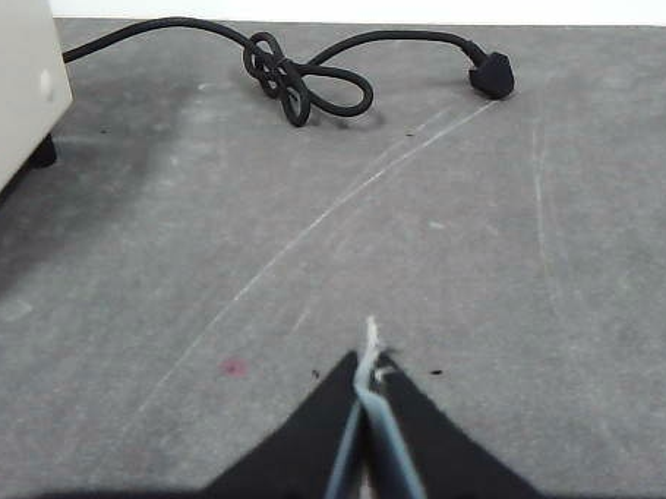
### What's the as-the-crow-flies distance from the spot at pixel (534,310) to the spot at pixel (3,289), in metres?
0.259 m

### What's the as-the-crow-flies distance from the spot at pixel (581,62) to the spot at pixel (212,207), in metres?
0.399 m

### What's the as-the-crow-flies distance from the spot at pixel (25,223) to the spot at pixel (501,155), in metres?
0.302 m

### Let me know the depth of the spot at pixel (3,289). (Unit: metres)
0.334 m

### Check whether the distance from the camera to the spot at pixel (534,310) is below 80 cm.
yes

